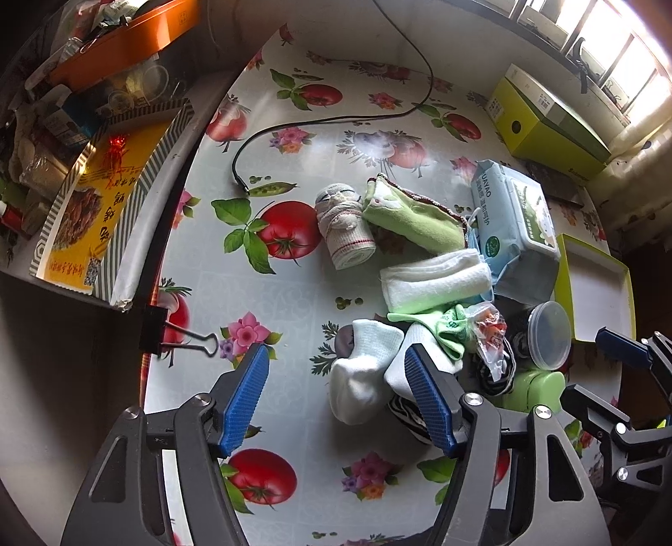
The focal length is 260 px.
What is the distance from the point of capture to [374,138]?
309 mm

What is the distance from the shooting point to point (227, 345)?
0.224 metres

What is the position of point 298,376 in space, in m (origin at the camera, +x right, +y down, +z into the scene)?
(-0.032, 0.085, 0.221)

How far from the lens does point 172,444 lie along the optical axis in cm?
6.1

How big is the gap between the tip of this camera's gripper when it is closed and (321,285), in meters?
0.120

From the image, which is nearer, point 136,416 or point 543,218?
point 136,416

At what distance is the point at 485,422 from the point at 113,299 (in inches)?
13.83

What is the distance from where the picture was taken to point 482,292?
214 mm

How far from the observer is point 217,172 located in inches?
10.56

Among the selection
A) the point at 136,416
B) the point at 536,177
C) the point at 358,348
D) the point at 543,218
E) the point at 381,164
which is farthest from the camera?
the point at 536,177

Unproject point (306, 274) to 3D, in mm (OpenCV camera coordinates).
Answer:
(-27, -7, 248)

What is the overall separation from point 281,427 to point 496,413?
0.197m

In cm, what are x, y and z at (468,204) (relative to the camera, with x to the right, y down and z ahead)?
(17.1, -10.0, 28.9)

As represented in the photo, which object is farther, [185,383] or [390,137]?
[390,137]

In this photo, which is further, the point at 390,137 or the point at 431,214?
the point at 390,137

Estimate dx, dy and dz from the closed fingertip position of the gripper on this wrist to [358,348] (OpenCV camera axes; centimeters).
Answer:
(1.9, 1.6, 6.3)

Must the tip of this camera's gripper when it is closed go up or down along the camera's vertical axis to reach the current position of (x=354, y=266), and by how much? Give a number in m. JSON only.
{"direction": "up", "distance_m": 0.050}

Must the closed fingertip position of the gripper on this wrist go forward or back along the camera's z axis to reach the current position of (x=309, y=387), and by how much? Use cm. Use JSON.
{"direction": "forward", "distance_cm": 8.8}

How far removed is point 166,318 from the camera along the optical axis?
8.83 inches

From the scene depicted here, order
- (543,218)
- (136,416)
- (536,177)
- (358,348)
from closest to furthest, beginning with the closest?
(136,416), (358,348), (543,218), (536,177)

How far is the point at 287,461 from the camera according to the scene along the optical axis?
0.196 m

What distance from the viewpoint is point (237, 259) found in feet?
0.811

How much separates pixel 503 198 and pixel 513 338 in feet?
0.504

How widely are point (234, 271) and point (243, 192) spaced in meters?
0.095

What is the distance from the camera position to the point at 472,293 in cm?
21.4

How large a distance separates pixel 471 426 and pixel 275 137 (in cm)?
35.2

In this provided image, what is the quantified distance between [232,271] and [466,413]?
9.21 inches
